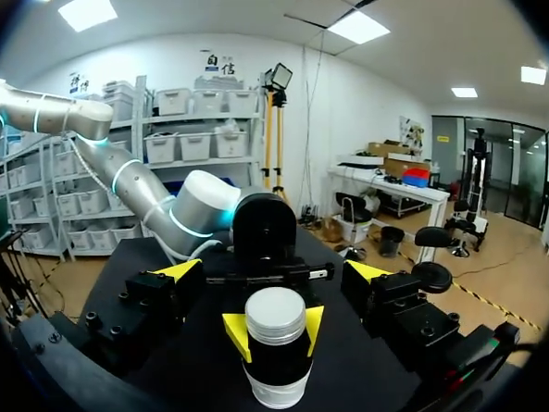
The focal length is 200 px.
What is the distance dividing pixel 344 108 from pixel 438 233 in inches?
90.66

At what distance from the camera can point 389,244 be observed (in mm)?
1719

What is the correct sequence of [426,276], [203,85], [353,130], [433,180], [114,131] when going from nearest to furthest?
[426,276]
[114,131]
[203,85]
[353,130]
[433,180]

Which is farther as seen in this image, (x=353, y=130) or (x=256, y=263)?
(x=353, y=130)

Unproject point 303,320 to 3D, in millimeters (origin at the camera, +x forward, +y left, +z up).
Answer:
(111, -19, -75)

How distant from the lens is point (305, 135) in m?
2.430

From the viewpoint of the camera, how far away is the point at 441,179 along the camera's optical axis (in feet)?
12.644

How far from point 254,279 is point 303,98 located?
2.587 m

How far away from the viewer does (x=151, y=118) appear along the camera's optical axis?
1323 mm

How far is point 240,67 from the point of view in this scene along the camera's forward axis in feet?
6.207

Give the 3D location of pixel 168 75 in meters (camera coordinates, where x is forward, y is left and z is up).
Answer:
(1.623, 1.233, 1.479)

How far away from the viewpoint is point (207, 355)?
0.230 metres

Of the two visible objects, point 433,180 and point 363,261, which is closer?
point 363,261

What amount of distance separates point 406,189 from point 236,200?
1709 mm

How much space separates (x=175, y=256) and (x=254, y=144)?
5.901ft

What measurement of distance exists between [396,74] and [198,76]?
10.920 ft

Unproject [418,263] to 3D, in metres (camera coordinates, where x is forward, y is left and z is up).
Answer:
(1.005, -0.963, -0.399)

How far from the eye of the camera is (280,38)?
1868 mm

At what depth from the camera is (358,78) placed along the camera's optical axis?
2494mm

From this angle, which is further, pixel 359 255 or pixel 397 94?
pixel 397 94

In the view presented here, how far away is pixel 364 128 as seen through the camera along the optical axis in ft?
9.117

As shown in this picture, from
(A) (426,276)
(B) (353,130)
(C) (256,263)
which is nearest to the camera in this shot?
(C) (256,263)

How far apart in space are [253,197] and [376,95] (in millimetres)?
3662
